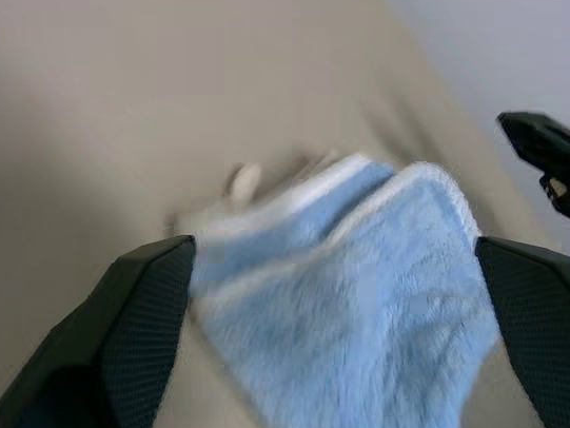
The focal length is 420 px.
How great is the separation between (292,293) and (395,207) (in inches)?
3.30

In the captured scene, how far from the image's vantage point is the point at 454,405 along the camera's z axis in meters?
0.151

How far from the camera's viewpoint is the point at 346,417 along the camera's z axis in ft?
0.458

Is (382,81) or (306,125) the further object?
(382,81)

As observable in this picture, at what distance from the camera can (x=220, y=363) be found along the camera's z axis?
0.466 feet

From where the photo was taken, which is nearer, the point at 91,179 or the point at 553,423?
the point at 553,423

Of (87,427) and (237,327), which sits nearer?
(87,427)

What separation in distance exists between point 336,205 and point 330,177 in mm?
14

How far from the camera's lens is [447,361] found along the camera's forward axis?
0.539 feet

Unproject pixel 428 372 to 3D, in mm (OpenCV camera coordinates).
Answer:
(56, 62, 160)

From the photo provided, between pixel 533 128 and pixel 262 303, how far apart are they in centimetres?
21.1

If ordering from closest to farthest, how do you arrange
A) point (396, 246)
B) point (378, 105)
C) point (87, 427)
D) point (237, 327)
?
1. point (87, 427)
2. point (237, 327)
3. point (396, 246)
4. point (378, 105)

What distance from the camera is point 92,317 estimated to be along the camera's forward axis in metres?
0.063

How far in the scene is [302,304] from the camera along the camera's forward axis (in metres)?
0.155

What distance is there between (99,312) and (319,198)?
13.5cm

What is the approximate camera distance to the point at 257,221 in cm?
17.2

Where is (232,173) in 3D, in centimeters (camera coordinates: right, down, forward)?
(-2.6, -2.0, 20.3)

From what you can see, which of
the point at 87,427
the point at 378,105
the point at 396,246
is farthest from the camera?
the point at 378,105

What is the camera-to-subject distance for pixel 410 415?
14.7cm

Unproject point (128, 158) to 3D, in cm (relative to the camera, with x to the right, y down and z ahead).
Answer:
(-6.2, -2.2, 16.4)

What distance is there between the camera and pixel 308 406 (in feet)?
0.456

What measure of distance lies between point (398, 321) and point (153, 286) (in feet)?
0.423

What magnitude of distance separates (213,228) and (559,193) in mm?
240
